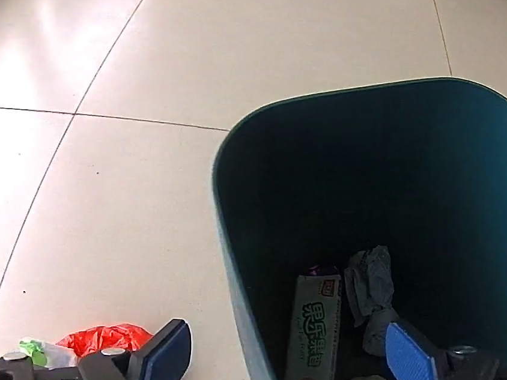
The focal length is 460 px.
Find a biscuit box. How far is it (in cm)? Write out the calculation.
Position in the image: (313, 354)
Edges: (287, 353), (336, 358)
Apparent span = √((336 - 287)² + (358 - 353)²) = 49 px
Physical span ≈ 4.7 cm
Distance = focal length × physical span / apparent span = 460 × 4.7 / 49 = 44.1 cm
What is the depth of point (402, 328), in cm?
12.7
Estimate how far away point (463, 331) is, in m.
0.389
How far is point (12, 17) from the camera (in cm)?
74.3
